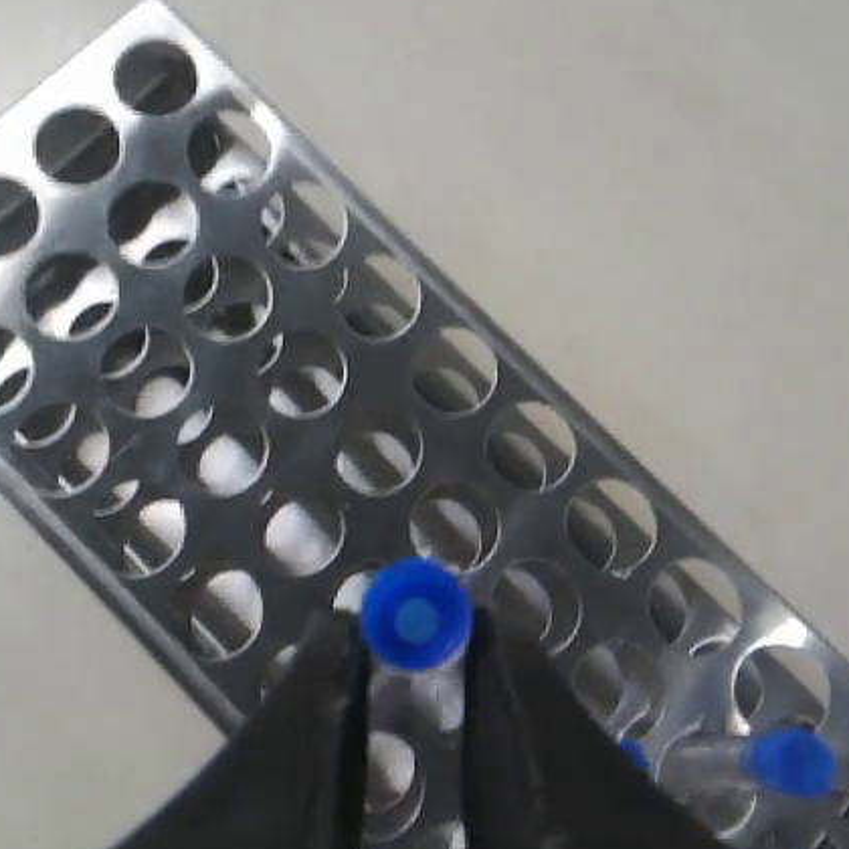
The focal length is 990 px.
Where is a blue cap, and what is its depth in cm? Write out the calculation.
Location: (415, 601)
Edges: (362, 614), (472, 614)
Apparent size = 472 - 362 = 110 px
Physical size ≈ 1.1 cm
Depth = focal length * physical size / apparent size = 990 * 1.1 / 110 = 9.9 cm
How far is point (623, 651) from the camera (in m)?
0.23
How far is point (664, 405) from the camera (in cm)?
33.3
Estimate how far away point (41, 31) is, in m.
0.35
